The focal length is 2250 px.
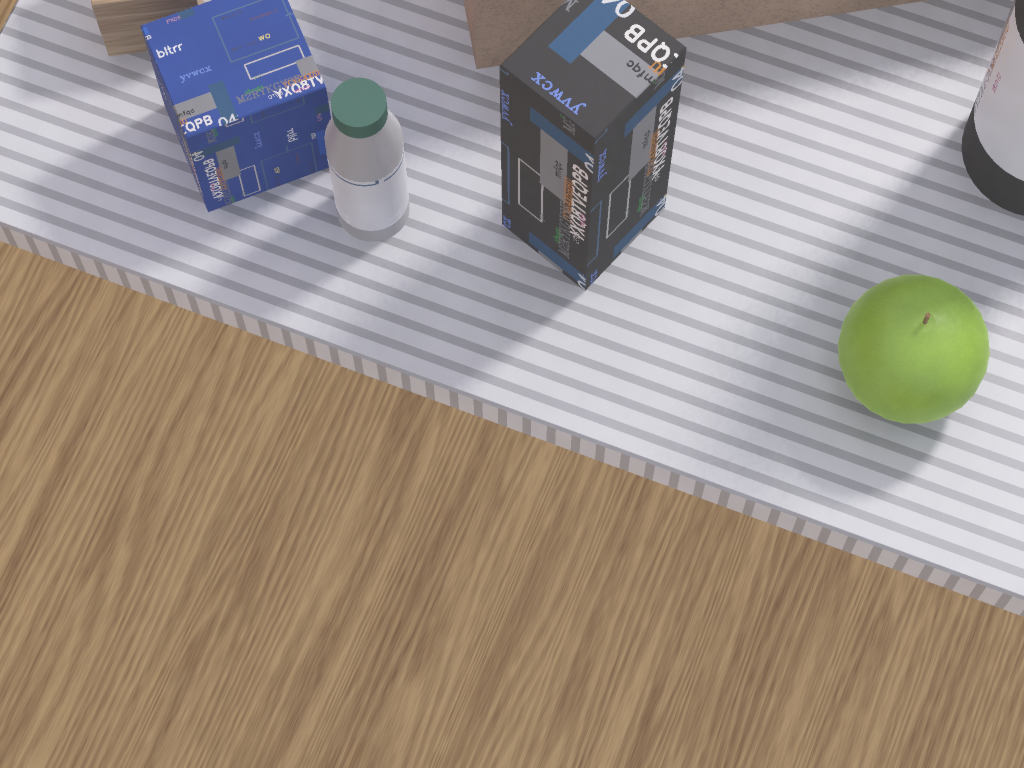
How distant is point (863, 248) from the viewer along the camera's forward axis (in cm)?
131.5

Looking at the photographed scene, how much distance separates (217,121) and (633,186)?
0.762 ft

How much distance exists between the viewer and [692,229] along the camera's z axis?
51.97 inches

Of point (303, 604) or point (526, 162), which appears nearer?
point (526, 162)

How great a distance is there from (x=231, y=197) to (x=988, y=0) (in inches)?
18.76

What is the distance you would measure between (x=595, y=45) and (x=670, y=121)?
0.276ft

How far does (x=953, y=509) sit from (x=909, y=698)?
83.1cm

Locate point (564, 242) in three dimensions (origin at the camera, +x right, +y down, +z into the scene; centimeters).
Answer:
(3.0, -8.0, 126.9)

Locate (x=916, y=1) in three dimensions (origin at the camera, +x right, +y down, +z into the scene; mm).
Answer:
(247, -234, 1375)

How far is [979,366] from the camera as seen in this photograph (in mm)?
1226

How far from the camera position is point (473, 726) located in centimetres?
204.3

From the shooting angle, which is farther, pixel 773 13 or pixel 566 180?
pixel 773 13

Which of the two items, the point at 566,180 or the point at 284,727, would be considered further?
the point at 284,727

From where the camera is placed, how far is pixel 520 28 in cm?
132.4

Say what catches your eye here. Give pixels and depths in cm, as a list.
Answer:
- bottle (366, 162): 122.9 cm

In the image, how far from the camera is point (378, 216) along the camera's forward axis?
1.288 metres

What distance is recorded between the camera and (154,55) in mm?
1256

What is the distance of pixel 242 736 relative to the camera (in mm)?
2040
